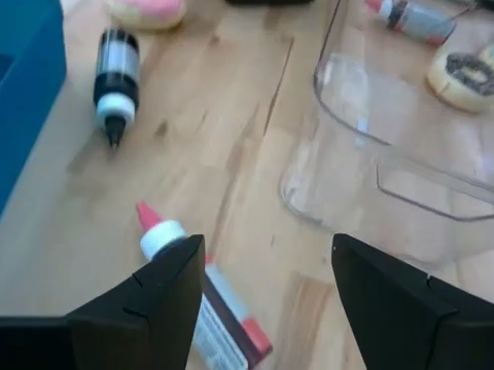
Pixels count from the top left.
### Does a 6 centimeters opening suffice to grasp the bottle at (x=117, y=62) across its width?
yes

